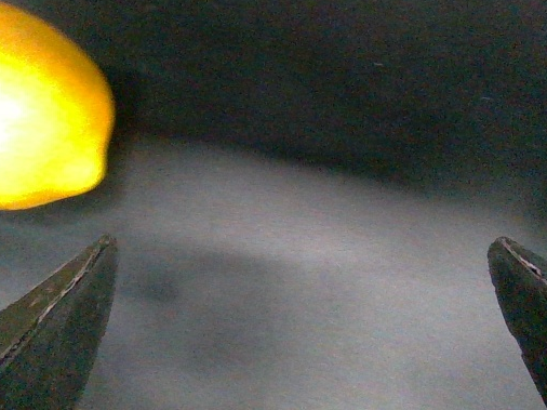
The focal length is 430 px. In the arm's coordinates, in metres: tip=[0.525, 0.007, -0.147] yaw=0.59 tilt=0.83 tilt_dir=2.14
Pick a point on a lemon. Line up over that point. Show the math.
Lemon: pixel (5, 102)
Going straight down, the gripper lands at: (275, 269)
Error right in the image ~ -0.087 m
Error up in the image ~ 0.045 m
Image right, in the arm's axes = (cos(yaw), sin(yaw)) = (cos(0.59), sin(0.59)) = (0.831, 0.556)
Image up, in the arm's axes = (-sin(yaw), cos(yaw)) = (-0.556, 0.831)
Move = error right * image right + error up * image up = -0.087 * (0.831, 0.556) + 0.045 * (-0.556, 0.831) = (-0.097, -0.011) m
Goal = tip + move = (0.525, 0.007) + (-0.097, -0.011) = (0.428, -0.004) m
Distance to move = sqrt((-0.097)**2 + (-0.011)**2) = 0.098 m
Already lined up (within 0.02 m)? 0.098 >= 0.02, so no
